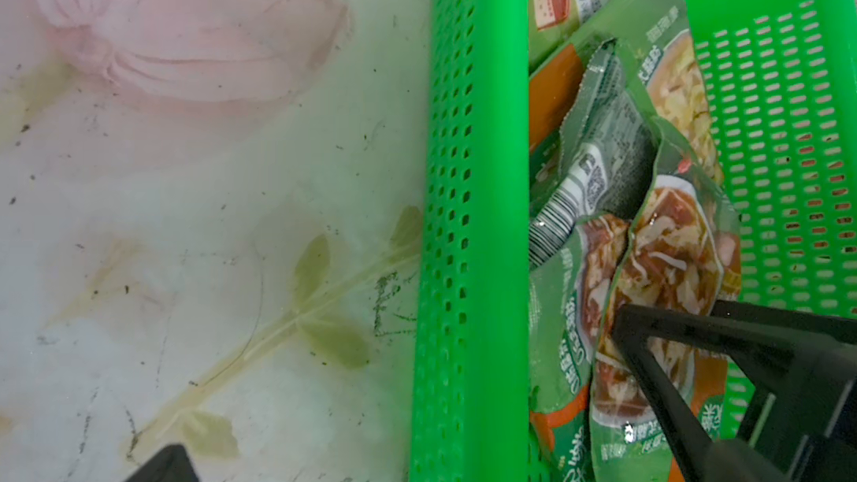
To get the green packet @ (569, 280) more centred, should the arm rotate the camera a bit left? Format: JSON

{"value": "no"}

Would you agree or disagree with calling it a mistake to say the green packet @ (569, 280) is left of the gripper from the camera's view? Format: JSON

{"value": "agree"}

